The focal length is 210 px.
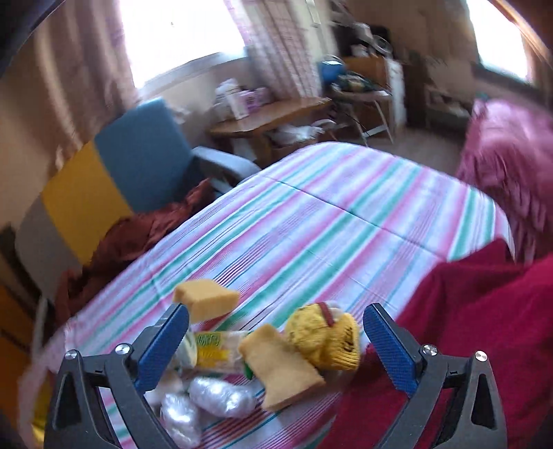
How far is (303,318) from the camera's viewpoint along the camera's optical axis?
0.181 m

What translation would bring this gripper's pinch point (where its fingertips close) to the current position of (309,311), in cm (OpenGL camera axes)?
(3.0, -2.7, -5.7)

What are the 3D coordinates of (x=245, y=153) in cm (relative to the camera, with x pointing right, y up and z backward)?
(-17.6, 52.1, -116.1)

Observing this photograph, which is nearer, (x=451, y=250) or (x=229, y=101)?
(x=451, y=250)

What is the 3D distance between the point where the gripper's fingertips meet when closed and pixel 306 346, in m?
0.067

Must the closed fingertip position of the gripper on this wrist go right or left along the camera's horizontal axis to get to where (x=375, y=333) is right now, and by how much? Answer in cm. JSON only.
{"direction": "right", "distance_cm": 4.9}

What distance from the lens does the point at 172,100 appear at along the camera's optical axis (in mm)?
900

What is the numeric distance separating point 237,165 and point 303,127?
52.9 centimetres

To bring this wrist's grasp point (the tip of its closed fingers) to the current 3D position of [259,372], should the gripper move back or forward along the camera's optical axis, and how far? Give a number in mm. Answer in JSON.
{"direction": "forward", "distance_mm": 24}

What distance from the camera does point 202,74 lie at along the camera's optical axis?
92.5cm

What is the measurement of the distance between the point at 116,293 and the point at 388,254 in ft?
1.690

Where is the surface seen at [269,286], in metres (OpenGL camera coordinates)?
(-0.008, -0.059, -0.282)

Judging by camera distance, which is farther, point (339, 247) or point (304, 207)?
point (304, 207)

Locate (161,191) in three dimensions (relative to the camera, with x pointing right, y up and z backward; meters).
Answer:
(-0.503, 0.225, -0.828)

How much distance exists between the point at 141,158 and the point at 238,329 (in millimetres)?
863

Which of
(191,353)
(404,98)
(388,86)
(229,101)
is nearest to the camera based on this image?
(191,353)

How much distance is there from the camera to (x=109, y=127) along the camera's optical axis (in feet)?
2.043

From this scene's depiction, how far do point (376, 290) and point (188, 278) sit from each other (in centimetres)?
28.7

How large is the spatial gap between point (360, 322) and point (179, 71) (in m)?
1.419

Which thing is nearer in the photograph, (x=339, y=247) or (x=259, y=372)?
(x=259, y=372)

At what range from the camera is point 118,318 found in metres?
0.309

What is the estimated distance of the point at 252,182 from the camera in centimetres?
48.8

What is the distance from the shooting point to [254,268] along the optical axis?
1.015 ft

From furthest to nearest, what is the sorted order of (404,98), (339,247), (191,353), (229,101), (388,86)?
(404,98)
(388,86)
(229,101)
(339,247)
(191,353)

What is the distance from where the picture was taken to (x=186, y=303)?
0.735ft

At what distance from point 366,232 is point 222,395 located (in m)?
0.278

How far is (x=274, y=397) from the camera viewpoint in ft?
0.453
